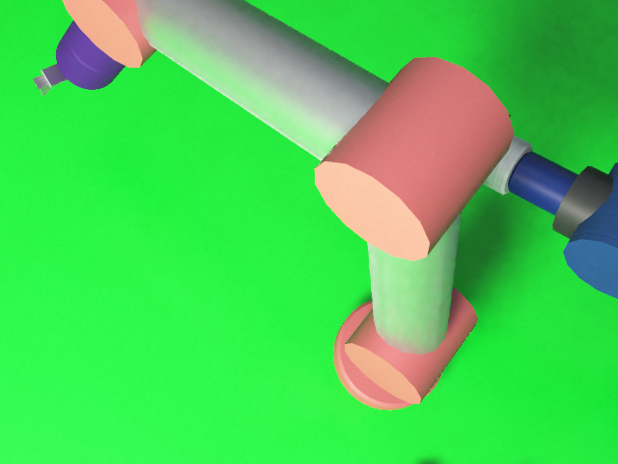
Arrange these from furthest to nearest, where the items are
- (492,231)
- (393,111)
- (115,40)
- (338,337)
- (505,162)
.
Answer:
(492,231) → (338,337) → (505,162) → (115,40) → (393,111)

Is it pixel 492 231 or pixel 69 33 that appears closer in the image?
pixel 69 33

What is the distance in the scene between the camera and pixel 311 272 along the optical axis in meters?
1.09

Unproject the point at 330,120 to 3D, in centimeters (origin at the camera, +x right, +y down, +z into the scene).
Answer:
(1.6, -8.4, 63.7)

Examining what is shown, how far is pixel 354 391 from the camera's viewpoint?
1.02 meters

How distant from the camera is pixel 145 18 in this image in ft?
2.51

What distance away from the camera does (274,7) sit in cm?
121.5

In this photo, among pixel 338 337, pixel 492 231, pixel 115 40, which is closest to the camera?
pixel 115 40

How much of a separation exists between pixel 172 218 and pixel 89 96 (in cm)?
20.7

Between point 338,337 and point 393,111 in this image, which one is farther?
point 338,337

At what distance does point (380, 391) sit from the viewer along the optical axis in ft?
3.35

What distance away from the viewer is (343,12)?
1228 millimetres

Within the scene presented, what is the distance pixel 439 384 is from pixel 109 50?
1.872 ft

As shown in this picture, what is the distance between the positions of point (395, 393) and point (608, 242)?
29.8 cm

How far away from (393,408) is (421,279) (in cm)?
34.4

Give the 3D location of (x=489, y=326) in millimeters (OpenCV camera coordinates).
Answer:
(236, 123, 1103)

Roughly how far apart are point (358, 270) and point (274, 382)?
0.18 metres

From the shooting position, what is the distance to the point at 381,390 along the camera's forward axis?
1023mm

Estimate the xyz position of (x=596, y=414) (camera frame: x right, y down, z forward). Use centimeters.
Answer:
(37.0, 23.4, 108.4)

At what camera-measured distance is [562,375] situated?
1.09 metres

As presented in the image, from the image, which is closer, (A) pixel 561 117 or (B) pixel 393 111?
(B) pixel 393 111

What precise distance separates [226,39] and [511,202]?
0.59 metres

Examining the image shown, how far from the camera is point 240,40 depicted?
0.70 m
